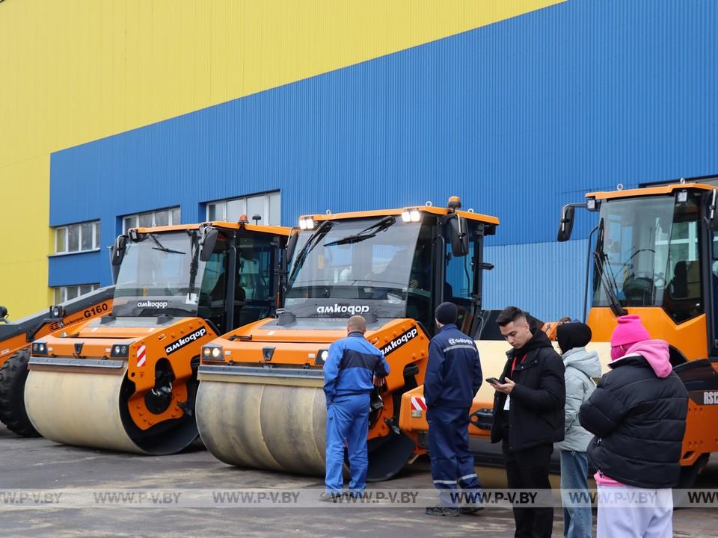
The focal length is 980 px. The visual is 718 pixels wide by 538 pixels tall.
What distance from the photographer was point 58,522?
7.86 metres

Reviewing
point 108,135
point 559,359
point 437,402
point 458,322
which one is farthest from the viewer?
point 108,135

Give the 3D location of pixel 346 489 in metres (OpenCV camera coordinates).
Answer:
(-0.11, 2.03, 9.03)

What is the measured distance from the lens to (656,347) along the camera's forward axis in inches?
197

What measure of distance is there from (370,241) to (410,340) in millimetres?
1301

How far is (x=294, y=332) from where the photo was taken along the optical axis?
10387 mm

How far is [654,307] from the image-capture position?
9089mm

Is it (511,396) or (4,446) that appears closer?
(511,396)

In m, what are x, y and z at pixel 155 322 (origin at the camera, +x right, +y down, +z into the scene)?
(-2.56, 0.68, 12.39)

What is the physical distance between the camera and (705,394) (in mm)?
8367

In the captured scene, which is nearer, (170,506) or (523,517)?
(523,517)

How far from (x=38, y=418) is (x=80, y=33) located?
61.6ft

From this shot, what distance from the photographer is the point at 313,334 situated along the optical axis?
1013 centimetres

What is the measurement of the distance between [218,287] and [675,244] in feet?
19.6

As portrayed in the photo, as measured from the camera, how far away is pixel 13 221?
1248 inches

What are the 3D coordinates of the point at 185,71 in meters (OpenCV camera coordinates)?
(-4.39, -5.00, 24.78)

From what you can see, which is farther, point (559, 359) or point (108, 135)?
point (108, 135)

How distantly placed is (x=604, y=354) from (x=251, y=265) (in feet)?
19.6

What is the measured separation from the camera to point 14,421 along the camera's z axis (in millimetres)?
13830

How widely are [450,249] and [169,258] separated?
13.7ft

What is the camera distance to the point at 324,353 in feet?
31.6

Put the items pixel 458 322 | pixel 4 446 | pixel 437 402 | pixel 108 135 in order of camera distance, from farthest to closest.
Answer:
pixel 108 135 > pixel 4 446 > pixel 458 322 > pixel 437 402

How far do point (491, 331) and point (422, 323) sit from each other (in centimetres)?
140
